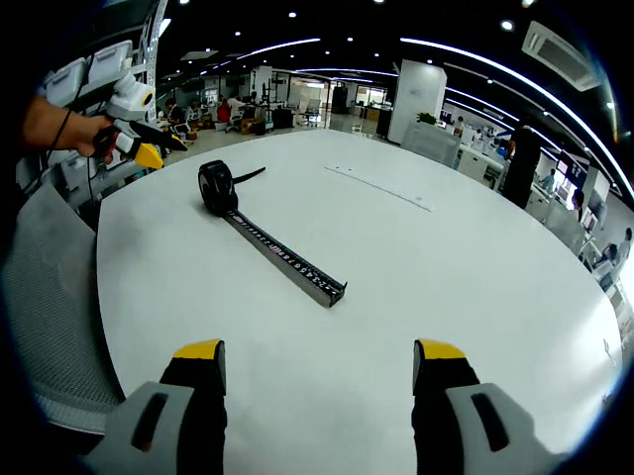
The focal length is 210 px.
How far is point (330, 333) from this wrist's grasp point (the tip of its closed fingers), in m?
0.073

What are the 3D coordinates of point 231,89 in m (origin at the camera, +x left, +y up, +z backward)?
(2.750, 4.827, -4.725)

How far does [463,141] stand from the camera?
379.1cm

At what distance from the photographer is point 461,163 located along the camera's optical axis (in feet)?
7.417

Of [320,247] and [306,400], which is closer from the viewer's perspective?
[306,400]

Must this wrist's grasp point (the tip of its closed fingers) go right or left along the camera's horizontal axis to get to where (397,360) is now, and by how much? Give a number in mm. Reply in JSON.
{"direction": "right", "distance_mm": 72}

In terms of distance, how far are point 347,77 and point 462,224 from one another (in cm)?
664.7

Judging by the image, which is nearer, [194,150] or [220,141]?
[194,150]

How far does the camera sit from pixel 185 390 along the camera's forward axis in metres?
0.057

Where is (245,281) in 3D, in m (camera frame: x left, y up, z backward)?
(0.088, -0.042, -0.232)

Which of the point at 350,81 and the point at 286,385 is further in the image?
the point at 350,81

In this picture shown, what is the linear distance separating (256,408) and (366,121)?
6513 millimetres

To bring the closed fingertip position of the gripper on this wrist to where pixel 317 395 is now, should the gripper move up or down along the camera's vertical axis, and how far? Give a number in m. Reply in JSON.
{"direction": "down", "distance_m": 0.065}

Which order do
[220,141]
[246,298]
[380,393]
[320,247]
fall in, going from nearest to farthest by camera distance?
1. [380,393]
2. [246,298]
3. [320,247]
4. [220,141]

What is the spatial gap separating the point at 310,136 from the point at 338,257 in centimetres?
79.8

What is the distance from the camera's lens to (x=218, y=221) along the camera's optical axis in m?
0.316

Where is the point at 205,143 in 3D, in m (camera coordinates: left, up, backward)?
(2.289, 2.029, -3.381)

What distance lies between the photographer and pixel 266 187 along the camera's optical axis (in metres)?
0.420

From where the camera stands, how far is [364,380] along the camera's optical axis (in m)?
0.158

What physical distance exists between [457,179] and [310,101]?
18.923 ft

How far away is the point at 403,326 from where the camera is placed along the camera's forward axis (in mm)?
204

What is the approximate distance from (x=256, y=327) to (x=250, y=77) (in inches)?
283.94

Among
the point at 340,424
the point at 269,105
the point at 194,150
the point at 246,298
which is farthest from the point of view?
the point at 269,105

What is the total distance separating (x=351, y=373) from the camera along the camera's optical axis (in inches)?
6.42

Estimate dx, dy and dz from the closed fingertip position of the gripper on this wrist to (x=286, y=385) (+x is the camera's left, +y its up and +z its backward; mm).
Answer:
(33, -58, -24)

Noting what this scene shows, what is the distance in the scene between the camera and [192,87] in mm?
3952

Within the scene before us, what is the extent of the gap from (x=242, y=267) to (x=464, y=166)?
10.161 ft
